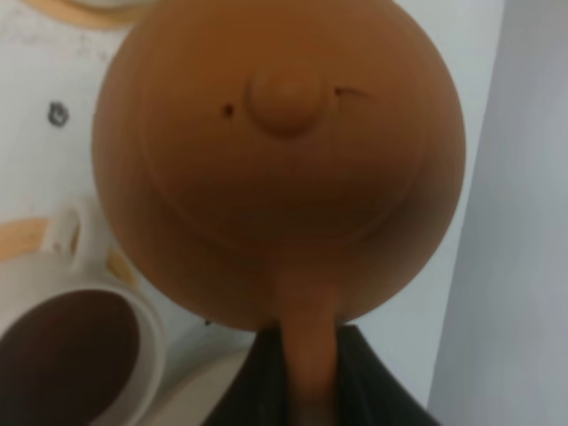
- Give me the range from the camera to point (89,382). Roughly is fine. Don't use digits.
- One hundred sixty-seven millimetres.
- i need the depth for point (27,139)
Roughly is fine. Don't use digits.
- One hundred sixty-nine millimetres.
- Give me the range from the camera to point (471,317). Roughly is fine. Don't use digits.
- Three hundred eighty-eight millimetres.
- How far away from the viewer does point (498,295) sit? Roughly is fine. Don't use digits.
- Three hundred seventy-eight millimetres.
